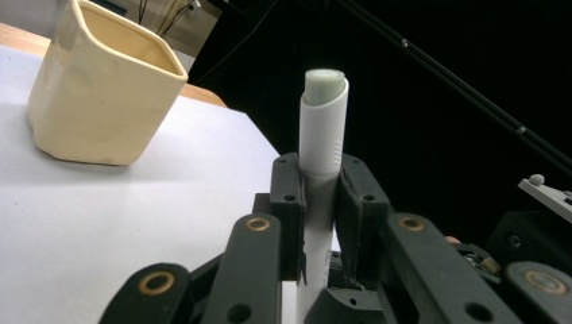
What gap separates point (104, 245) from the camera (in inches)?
8.24

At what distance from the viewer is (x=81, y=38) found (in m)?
0.191

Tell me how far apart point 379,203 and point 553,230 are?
0.128 metres

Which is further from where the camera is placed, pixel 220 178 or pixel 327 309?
pixel 220 178

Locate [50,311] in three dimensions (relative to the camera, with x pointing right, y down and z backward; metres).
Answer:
(-0.130, 0.083, -0.161)

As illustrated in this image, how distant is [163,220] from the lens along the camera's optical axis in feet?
0.863

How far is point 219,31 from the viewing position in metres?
1.390

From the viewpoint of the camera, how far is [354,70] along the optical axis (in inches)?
48.73

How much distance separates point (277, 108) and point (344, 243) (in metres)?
1.439

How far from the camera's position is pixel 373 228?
0.077 m

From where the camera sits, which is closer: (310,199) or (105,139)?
(310,199)

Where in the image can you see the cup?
(101, 87)

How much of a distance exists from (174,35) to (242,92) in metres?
0.452

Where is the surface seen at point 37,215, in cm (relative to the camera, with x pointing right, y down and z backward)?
(-16.7, 3.6, -19.4)

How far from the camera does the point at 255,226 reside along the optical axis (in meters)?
0.072

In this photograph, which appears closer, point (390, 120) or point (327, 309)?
point (327, 309)

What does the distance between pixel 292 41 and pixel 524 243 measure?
1.445 m

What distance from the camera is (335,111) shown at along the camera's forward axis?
8.5cm
